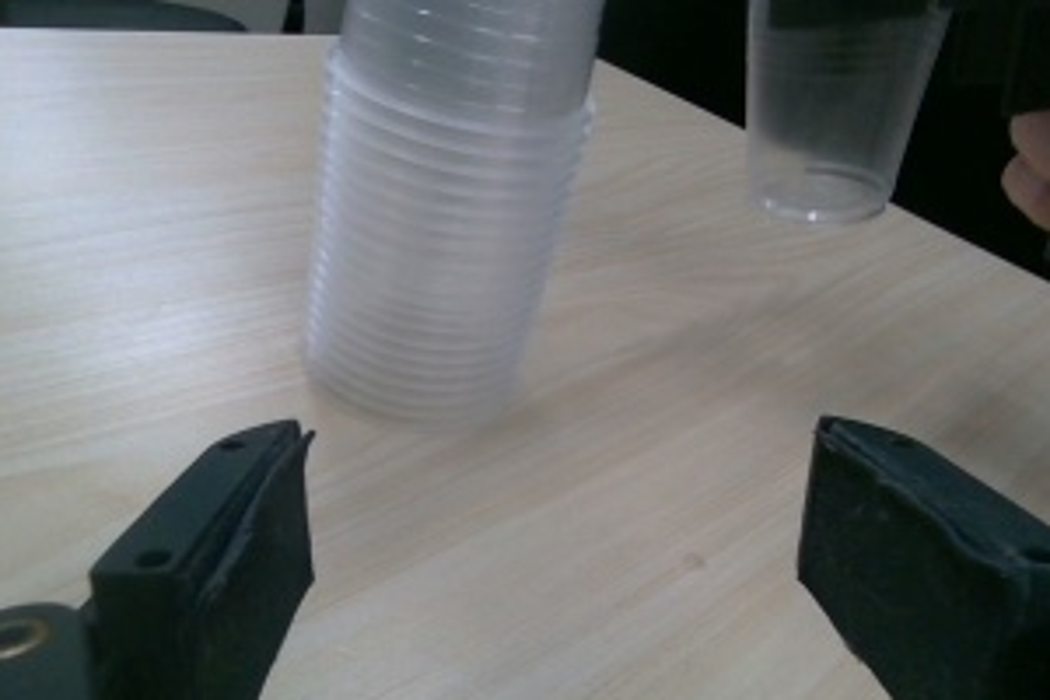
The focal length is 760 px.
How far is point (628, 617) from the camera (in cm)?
19.3
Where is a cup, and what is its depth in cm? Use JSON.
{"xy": [841, 54], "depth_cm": 21.3}
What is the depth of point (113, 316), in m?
0.240
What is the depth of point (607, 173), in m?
0.434
